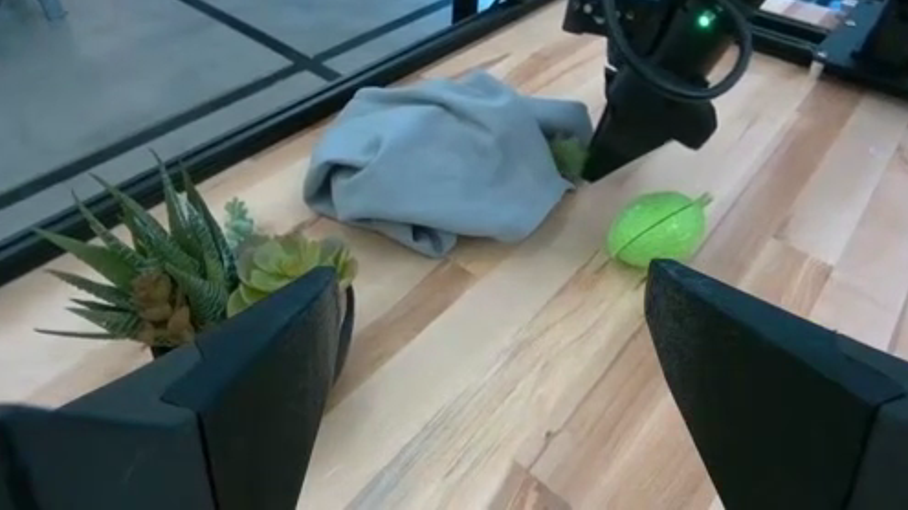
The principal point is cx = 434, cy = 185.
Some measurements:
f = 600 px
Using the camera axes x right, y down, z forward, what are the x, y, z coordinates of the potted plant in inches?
(-4.5, 1.6, 11.0)
